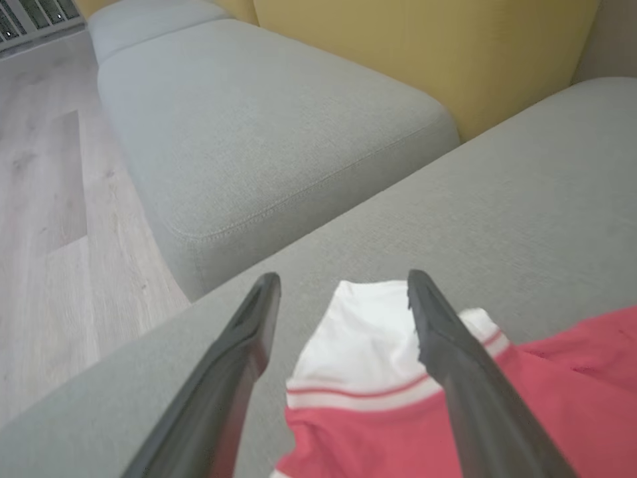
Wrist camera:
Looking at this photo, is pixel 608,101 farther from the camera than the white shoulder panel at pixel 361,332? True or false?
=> True
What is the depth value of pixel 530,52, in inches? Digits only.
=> 21.3
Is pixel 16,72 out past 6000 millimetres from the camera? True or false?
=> False
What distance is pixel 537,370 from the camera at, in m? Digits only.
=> 0.224
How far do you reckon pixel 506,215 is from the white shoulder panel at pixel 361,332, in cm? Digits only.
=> 20.5
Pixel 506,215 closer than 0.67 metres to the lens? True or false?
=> True
